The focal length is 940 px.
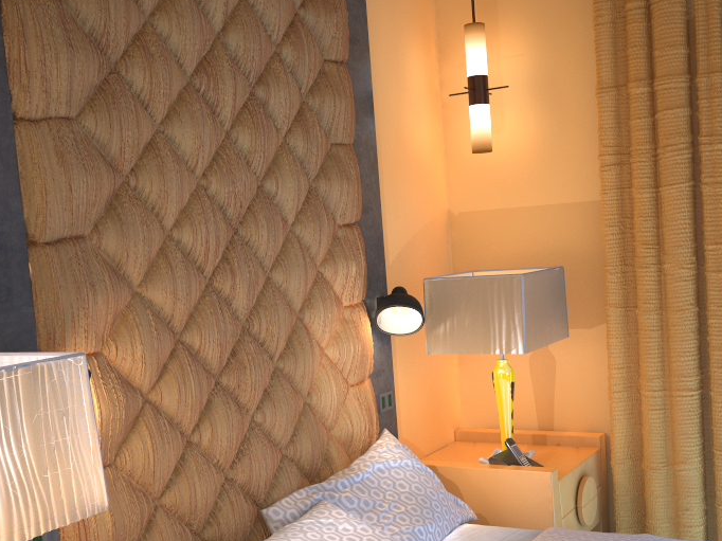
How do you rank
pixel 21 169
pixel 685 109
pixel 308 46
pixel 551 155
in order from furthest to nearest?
pixel 551 155 > pixel 685 109 > pixel 308 46 > pixel 21 169

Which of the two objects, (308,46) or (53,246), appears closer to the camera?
(53,246)

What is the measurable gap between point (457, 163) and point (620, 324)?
1077 mm

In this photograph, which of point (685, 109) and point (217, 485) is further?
point (685, 109)

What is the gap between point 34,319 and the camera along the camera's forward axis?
2277 mm

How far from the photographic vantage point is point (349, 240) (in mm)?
3436

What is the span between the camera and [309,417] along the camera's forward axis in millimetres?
3171

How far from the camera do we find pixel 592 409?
405cm

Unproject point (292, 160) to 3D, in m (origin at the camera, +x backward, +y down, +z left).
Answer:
(-3.16, -0.36, 0.22)

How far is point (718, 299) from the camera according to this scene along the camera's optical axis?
11.6 ft

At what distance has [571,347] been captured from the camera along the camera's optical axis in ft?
13.4

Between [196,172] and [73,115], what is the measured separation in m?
0.46

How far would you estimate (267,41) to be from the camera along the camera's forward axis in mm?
3067

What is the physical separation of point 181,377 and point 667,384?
6.65 ft

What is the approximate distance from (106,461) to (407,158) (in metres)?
2.08

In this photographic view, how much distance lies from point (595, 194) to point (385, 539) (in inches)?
74.9

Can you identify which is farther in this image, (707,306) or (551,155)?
(551,155)

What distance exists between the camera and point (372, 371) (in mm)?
3567

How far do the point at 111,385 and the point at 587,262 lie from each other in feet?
7.54

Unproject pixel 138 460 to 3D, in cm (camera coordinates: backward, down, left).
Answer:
(-248, 50, 59)

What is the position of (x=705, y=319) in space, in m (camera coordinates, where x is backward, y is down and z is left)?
(-3.65, 0.19, -1.36)

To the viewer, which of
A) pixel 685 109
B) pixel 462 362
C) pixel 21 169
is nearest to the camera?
pixel 21 169

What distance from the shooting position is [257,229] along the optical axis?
9.76 feet
